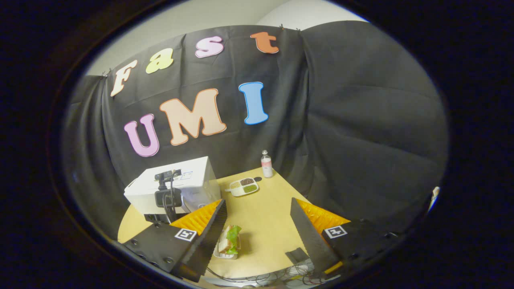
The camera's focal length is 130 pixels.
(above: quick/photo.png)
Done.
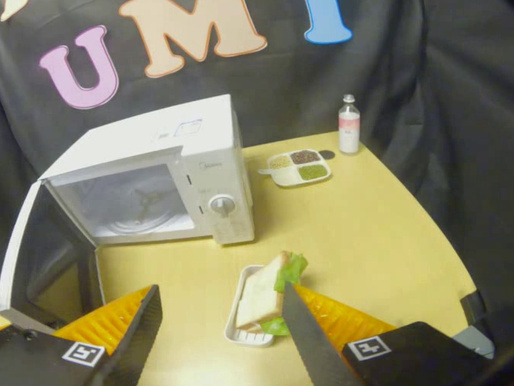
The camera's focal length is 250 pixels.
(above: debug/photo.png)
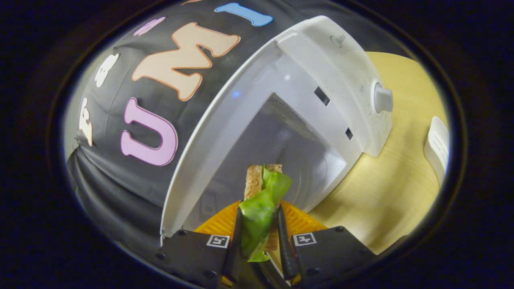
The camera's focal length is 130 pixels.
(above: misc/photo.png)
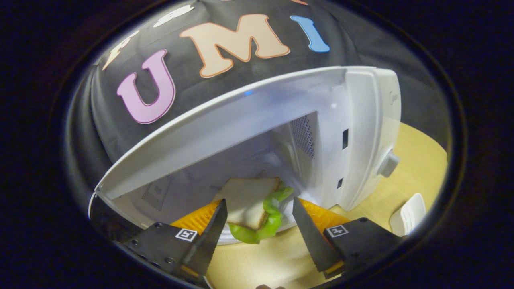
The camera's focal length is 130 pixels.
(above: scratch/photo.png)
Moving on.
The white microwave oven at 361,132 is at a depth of 0.092 metres.
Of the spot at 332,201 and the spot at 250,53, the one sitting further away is the spot at 250,53.
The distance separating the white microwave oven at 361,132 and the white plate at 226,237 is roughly 0.265 metres.
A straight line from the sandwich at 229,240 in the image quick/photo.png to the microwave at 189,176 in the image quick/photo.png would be 0.314 metres long.
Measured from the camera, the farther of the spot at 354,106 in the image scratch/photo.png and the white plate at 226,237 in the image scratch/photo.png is the white plate at 226,237 in the image scratch/photo.png.
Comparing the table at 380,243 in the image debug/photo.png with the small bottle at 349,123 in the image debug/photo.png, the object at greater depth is the small bottle.
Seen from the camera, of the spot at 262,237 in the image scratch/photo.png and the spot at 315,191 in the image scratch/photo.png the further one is the spot at 315,191 in the image scratch/photo.png.
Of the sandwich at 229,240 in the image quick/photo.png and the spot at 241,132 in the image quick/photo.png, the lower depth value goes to the sandwich at 229,240 in the image quick/photo.png.
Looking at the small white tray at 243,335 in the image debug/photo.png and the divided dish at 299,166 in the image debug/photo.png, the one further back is the divided dish.
